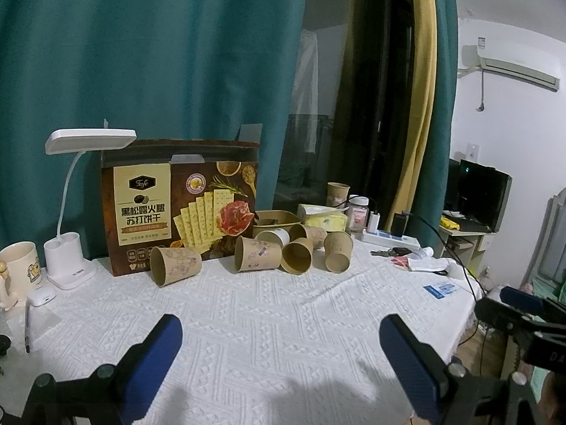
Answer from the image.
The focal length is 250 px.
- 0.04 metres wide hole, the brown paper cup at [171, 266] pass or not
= No
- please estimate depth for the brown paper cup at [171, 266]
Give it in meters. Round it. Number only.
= 0.42
